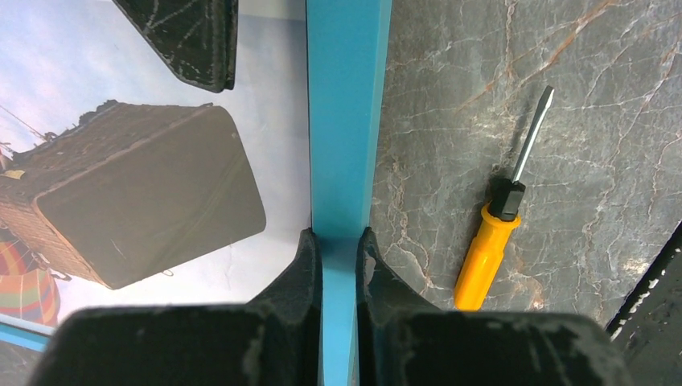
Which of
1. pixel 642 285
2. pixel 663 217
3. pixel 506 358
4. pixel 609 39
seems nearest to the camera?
pixel 506 358

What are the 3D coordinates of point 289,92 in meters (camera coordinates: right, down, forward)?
(-0.027, -0.047, 0.161)

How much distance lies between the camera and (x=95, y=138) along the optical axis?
0.607 ft

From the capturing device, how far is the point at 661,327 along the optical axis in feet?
0.662

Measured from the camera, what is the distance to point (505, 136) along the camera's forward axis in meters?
0.165

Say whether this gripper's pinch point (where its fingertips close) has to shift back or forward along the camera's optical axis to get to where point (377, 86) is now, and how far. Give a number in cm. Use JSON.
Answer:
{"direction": "back", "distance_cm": 4.6}

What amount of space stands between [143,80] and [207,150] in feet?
0.146

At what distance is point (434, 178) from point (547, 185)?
5.5 cm

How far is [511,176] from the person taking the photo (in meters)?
0.174

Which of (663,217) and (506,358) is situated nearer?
(506,358)

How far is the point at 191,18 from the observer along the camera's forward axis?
0.080 meters

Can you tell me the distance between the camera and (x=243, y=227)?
202 millimetres

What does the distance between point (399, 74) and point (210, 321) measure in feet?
0.485

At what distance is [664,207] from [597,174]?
0.038 m

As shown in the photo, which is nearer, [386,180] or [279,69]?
[279,69]

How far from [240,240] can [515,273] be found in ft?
0.538

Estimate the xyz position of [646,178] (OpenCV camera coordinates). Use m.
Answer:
(0.141, -0.008, 0.162)

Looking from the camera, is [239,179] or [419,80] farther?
[239,179]

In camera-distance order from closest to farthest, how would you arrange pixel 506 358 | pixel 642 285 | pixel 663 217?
pixel 506 358 < pixel 663 217 < pixel 642 285

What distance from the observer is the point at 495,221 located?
169mm

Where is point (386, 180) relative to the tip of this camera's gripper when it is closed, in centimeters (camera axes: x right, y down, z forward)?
(2.4, -2.6, 4.0)

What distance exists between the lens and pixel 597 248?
0.185 m

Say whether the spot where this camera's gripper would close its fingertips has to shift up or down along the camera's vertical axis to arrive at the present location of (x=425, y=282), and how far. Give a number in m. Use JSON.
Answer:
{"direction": "down", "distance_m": 0.038}

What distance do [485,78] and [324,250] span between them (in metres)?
0.105

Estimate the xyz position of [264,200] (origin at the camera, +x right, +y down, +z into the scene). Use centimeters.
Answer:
(-4.5, 0.4, 19.2)

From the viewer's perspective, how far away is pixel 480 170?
0.578 ft

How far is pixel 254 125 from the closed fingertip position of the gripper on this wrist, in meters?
0.071
